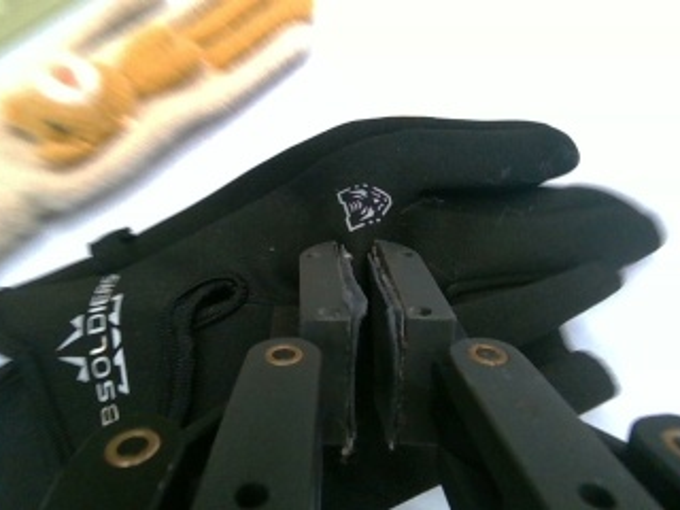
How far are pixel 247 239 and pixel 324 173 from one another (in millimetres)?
28

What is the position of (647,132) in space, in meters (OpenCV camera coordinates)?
(0.119, -0.048, 0.185)

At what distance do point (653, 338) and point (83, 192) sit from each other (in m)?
0.19

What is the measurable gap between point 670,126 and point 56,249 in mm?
238

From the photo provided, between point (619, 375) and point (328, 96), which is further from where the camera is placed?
point (328, 96)

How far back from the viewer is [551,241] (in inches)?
4.95

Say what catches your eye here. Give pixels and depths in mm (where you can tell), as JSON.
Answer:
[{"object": "black glove", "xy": [292, 277]}, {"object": "cream glove", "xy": [79, 117], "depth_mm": 158}]

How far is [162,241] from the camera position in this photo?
0.438 feet

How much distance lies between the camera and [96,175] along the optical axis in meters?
0.16

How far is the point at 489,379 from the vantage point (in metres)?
0.07

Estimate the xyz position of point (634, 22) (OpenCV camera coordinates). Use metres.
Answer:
(0.134, -0.106, 0.216)

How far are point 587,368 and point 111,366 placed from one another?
0.11 metres

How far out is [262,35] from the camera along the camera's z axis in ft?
0.66

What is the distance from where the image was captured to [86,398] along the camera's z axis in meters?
0.10

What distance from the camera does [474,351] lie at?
0.236 feet

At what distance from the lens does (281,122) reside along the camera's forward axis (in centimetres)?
19.0

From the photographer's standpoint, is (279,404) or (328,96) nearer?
(279,404)

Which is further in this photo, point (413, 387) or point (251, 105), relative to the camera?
point (251, 105)
